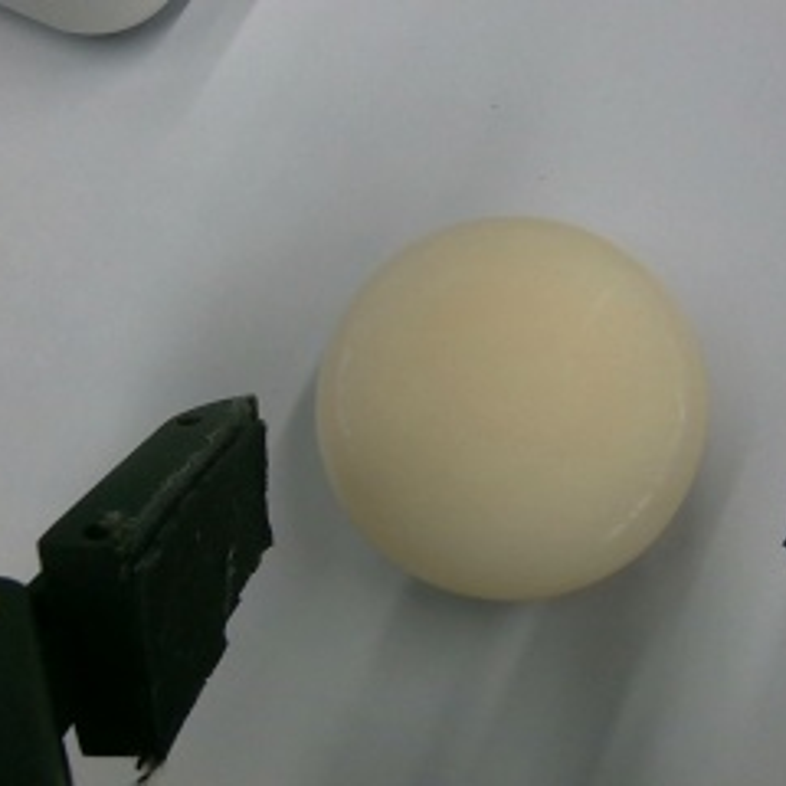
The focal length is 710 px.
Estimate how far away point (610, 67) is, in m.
0.164
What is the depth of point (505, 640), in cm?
14.0
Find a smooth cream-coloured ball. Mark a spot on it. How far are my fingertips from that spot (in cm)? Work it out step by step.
Where the fingertips would meet: at (529, 440), depth ≈ 11.4 cm
Smooth cream-coloured ball: at (512, 371), depth ≈ 11.3 cm
Forward = object depth - fingertip depth = 11.3 - 11.4 = -0.1 cm
Right of the fingertips ≈ -0.3 cm
Down from the fingertips ≈ -1.1 cm
Distance = √(forward² + right² + down²) = √((-0.1)² + (-0.3)² + (-1.1)²) = 1.1 cm
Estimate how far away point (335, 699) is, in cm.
14.1
